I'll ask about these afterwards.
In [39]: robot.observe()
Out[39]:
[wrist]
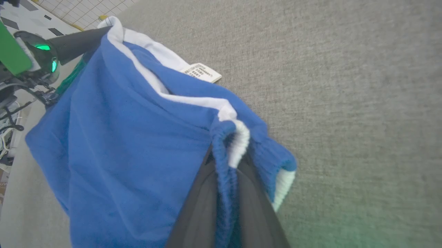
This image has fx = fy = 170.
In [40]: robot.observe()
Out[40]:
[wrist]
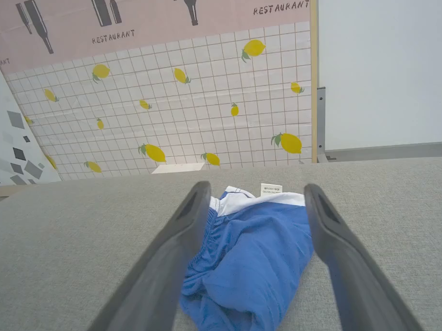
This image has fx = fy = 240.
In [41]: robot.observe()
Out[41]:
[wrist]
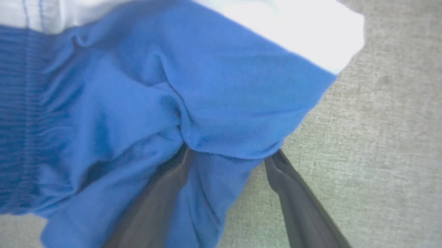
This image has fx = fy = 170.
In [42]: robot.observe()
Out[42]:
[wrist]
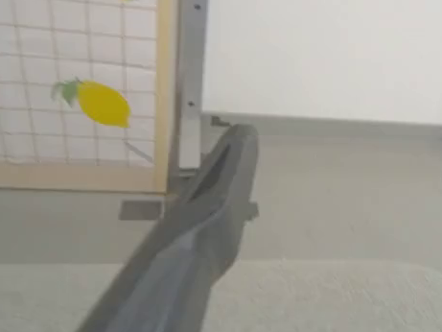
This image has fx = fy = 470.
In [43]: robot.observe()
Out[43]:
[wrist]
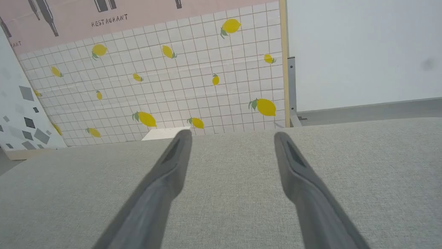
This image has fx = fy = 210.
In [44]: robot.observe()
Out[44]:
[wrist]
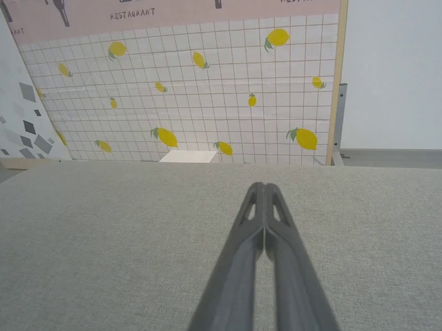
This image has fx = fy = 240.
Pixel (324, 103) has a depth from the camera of 79.8 centimetres.
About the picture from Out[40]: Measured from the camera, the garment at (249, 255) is 19.0 centimetres away.
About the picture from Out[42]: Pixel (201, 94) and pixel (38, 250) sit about 40.3 centimetres from each other.
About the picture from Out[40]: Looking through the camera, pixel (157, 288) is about 6.3 centimetres away.
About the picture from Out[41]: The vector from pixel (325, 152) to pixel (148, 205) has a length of 8.8 centimetres.
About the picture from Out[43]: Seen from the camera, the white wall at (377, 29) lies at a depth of 87.6 centimetres.
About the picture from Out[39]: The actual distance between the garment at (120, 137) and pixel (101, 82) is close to 6.7 centimetres.
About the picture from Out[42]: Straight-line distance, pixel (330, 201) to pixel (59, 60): 57.2 centimetres.
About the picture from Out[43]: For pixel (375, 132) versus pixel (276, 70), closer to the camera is pixel (375, 132).
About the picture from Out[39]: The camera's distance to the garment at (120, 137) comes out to 12.6 centimetres.
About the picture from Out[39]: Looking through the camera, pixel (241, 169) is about 7.4 centimetres away.
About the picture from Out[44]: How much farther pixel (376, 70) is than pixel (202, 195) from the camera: 48.1 centimetres.
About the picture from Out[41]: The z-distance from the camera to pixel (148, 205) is 6.2 centimetres.
